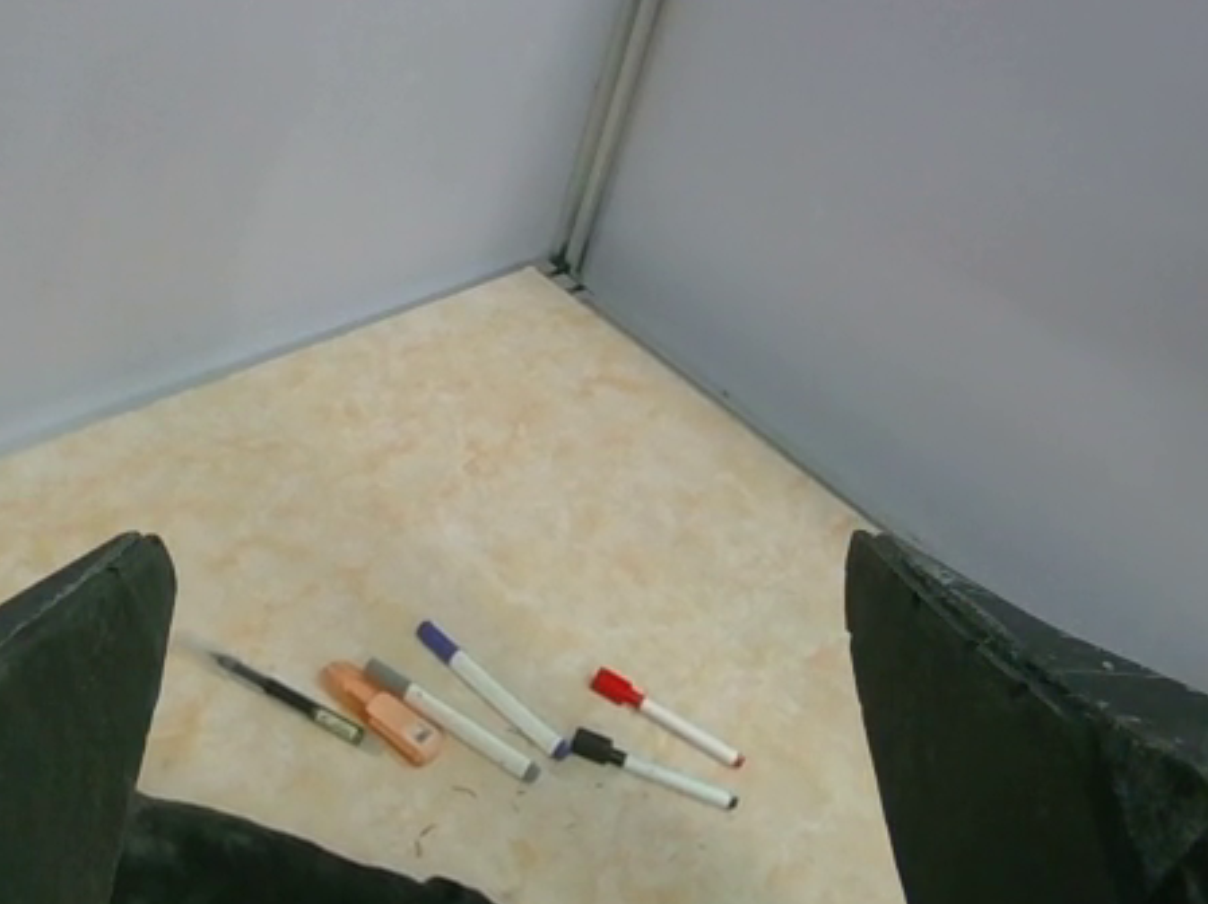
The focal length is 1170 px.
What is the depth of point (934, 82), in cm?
85.6
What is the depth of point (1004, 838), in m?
0.101
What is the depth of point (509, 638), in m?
0.760
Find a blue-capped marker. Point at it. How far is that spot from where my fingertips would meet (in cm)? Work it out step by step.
Where the fingertips would meet: pixel (506, 563), depth ≈ 14.9 cm
Blue-capped marker: pixel (434, 638), depth ≈ 74.1 cm
Ahead = object depth - fingertip depth = 74.1 - 14.9 = 59.2 cm
Right of the fingertips ≈ -4.6 cm
Down from the fingertips ≈ 12.5 cm
Straight-line distance = sqrt(ahead^2 + right^2 + down^2) = sqrt(59.2^2 + (-4.6)^2 + 12.5^2) = 60.7 cm
